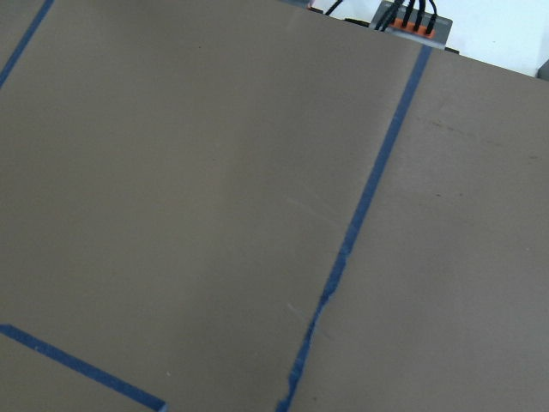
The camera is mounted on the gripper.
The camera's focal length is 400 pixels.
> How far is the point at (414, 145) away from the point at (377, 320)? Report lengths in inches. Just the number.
6.4
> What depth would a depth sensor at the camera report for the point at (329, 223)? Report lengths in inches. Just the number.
14.1
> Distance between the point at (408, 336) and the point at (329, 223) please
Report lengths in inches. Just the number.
4.5
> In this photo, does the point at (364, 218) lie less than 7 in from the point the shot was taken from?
No
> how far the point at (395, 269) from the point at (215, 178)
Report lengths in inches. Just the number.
7.2
